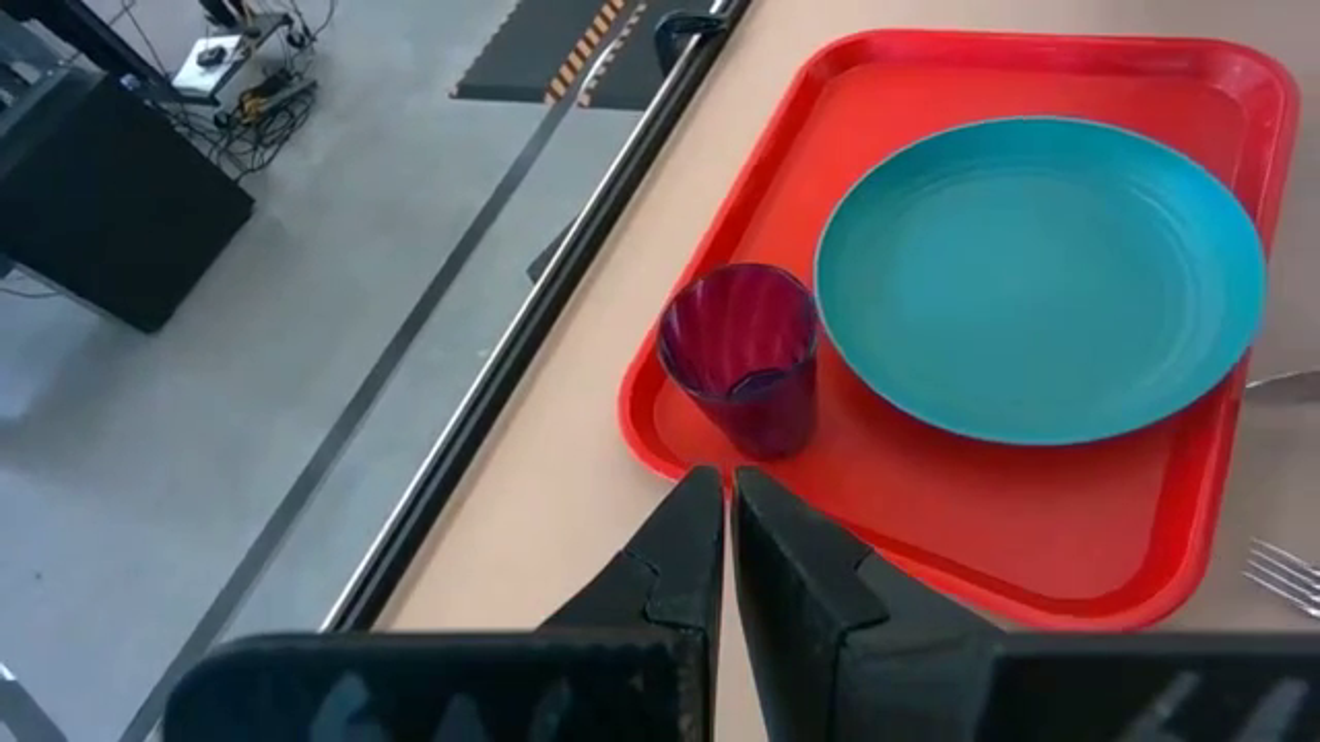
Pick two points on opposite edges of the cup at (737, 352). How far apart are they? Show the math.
Actual span ≈ 11.0 cm
Edge pixels: (737, 264), (737, 448)
Span in pixels = 448 - 264 = 184 px
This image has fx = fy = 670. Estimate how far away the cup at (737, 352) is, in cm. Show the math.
Depth = focal length · actual span / span in pixels = 670 · 11.0 / 184 = 40.1 cm
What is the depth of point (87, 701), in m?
1.60
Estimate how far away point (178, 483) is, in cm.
187.9
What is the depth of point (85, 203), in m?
2.00
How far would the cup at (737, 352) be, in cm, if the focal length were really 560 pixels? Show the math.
Depth = focal length · actual span / span in pixels = 560 · 11.0 / 184 = 33.5 cm
